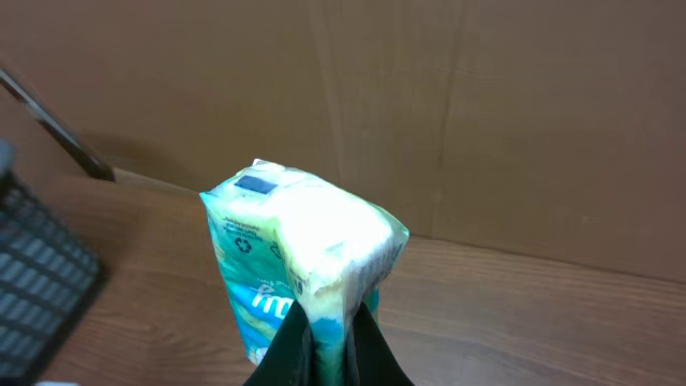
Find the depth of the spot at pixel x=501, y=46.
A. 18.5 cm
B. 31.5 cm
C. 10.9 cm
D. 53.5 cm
B
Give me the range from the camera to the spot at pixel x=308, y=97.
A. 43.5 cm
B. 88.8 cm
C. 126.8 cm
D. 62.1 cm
A
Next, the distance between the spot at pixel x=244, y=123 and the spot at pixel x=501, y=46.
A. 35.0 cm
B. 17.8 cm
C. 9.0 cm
A
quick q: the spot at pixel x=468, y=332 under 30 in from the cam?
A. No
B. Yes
B
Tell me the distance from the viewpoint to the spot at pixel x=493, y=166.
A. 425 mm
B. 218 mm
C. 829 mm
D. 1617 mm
A
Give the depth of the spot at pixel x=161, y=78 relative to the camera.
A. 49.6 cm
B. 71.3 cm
A
